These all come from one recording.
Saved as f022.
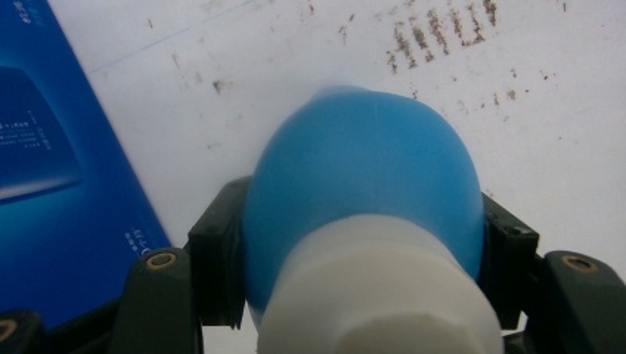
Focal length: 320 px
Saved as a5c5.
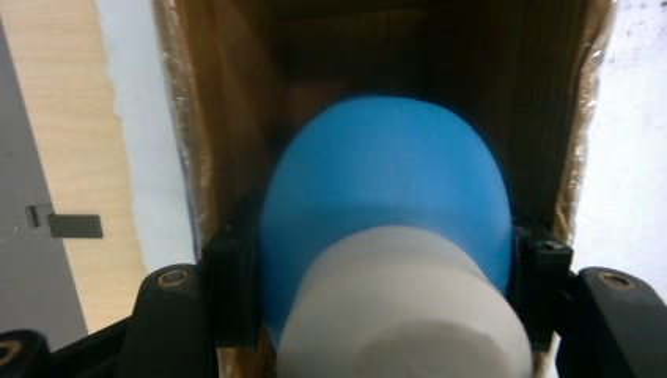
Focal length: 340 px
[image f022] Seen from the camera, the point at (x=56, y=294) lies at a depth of 6.1 inches.
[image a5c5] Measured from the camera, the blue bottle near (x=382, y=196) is 2.9 inches away.
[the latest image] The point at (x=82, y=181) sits 11.0 inches from the camera.
